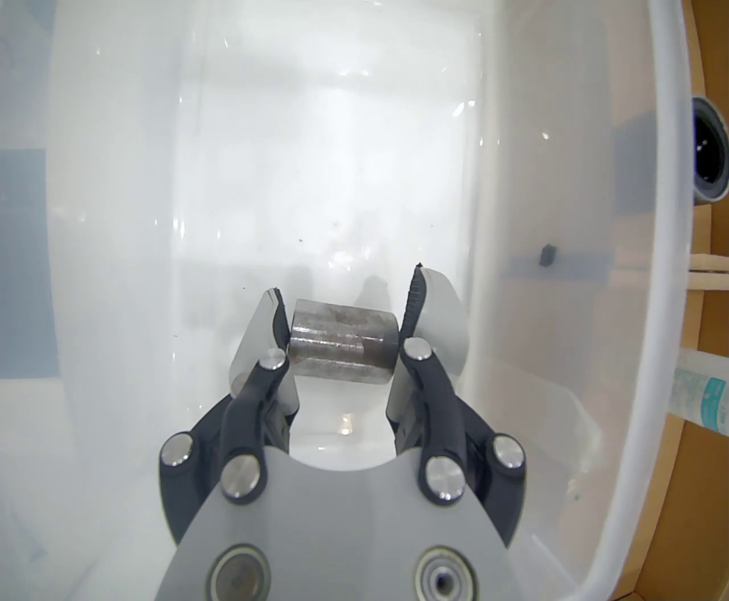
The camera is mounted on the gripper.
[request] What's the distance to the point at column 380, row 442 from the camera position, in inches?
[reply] 6.6 inches
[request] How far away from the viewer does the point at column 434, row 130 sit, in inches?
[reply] 6.2 inches
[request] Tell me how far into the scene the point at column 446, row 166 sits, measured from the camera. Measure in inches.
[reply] 6.3 inches
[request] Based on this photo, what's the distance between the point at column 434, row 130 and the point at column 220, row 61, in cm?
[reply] 12.5 centimeters
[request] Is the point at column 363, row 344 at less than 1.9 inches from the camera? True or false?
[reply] False
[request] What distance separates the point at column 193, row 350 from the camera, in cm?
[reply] 15.1 centimeters
